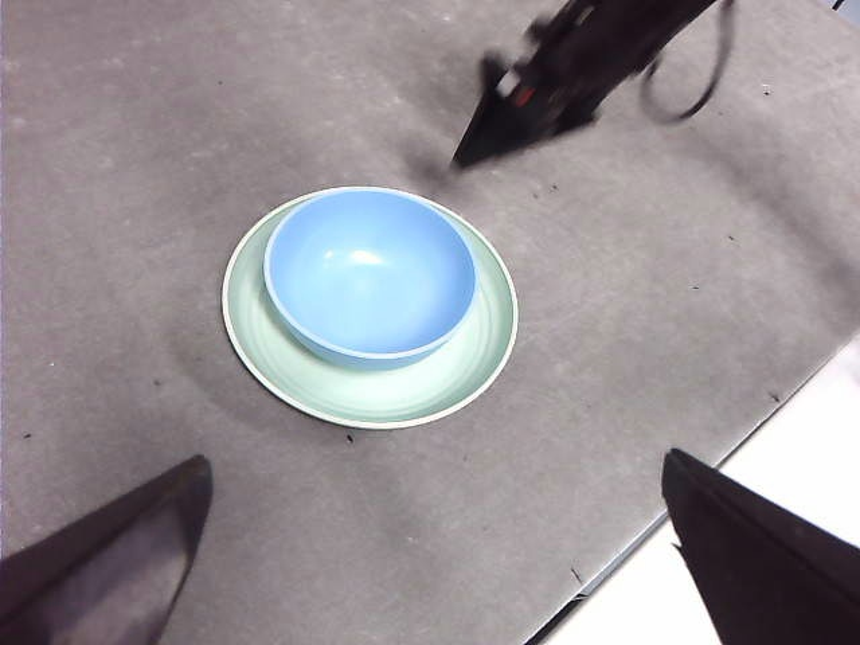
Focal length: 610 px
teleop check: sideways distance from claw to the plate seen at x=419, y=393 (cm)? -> 1.4cm left
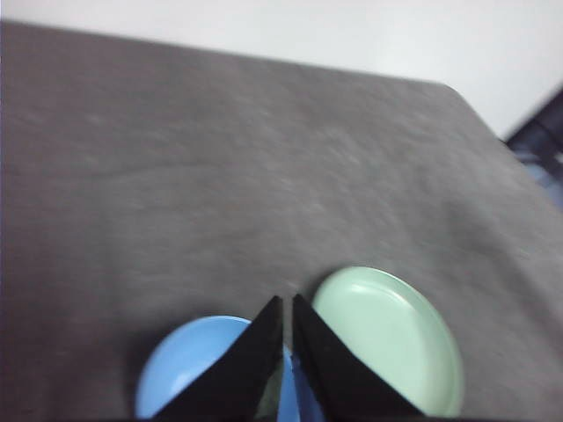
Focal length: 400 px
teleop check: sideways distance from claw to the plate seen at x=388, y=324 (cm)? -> 12.5cm right
